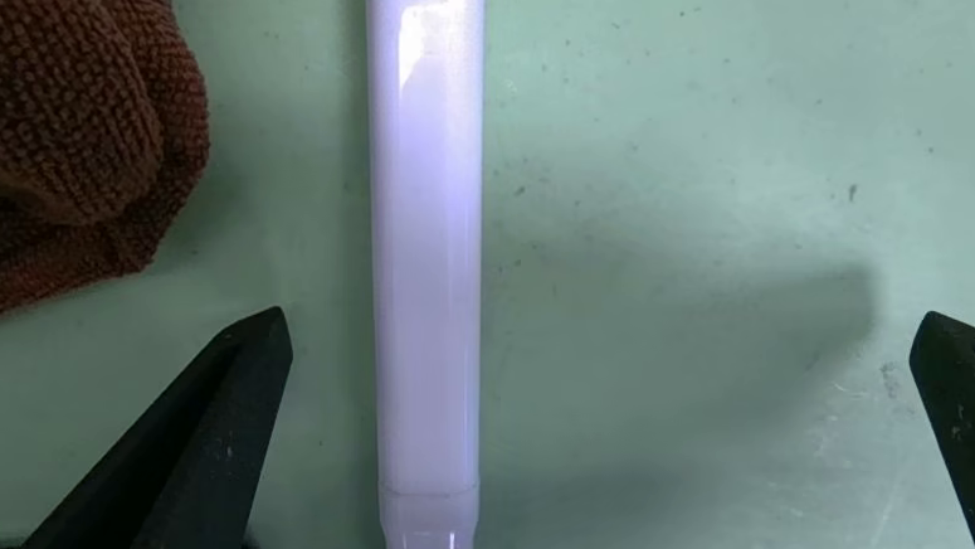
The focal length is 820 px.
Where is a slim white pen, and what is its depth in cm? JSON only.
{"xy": [427, 296], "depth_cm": 11.6}
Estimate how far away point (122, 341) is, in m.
0.128
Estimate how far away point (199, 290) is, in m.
0.126
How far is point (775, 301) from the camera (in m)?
0.131
